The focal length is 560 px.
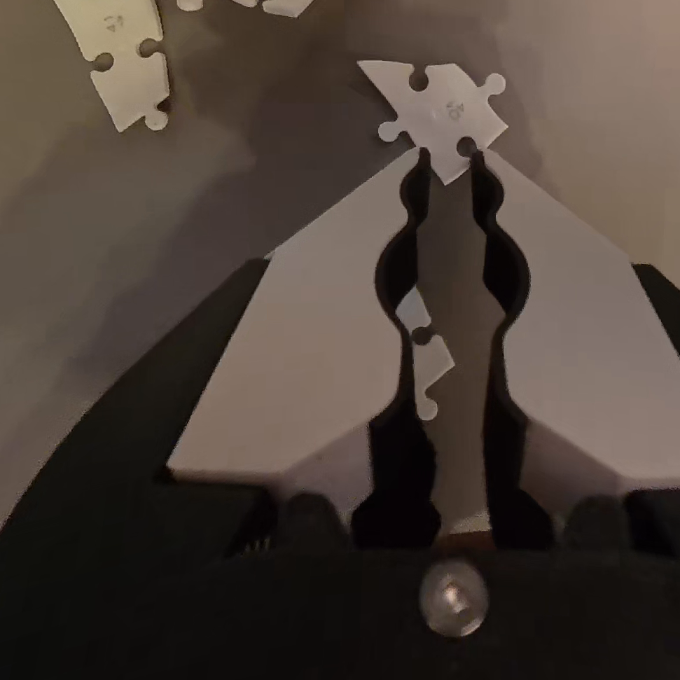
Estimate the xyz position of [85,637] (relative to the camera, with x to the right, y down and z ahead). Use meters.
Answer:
(-0.021, 0.024, 0.063)

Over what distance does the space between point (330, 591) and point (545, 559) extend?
0.064 feet

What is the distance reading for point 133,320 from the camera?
172 millimetres

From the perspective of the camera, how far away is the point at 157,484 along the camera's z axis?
73 millimetres

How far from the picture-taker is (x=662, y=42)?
0.420 ft

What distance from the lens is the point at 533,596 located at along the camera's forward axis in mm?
54

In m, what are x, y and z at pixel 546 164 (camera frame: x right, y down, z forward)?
(0.058, -0.048, 0.142)

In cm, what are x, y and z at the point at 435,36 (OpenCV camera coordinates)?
(2.6, -8.4, 13.9)

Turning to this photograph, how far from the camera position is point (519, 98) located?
0.139 m

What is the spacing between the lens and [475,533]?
0.552ft

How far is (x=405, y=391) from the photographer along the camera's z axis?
77 millimetres

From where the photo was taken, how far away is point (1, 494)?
18.8 centimetres

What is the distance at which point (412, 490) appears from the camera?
0.169 meters
